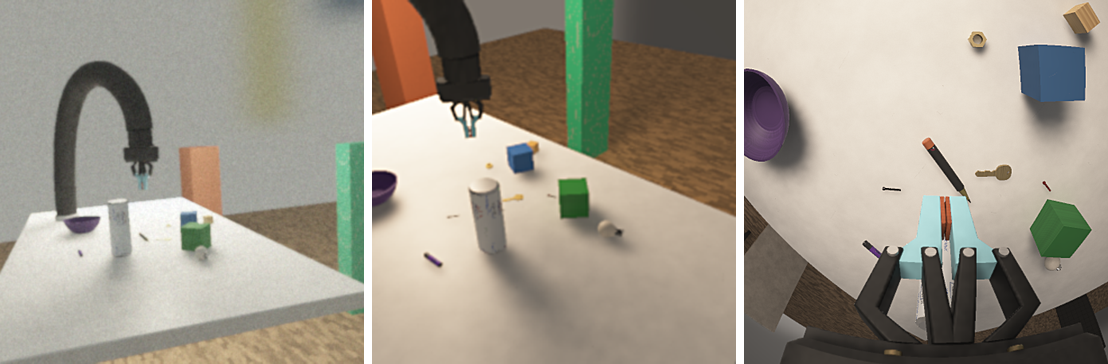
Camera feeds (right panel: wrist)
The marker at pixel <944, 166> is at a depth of 0.25 m.
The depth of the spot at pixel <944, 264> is 0.28 m.
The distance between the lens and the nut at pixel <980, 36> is 0.18 m.
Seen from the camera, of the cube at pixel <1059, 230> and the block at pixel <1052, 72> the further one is the cube.
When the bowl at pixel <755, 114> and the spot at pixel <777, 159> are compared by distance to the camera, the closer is the bowl at pixel <755, 114>.
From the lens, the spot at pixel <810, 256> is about 0.39 m away.
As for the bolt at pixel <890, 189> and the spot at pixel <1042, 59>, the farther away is the bolt at pixel <890, 189>.
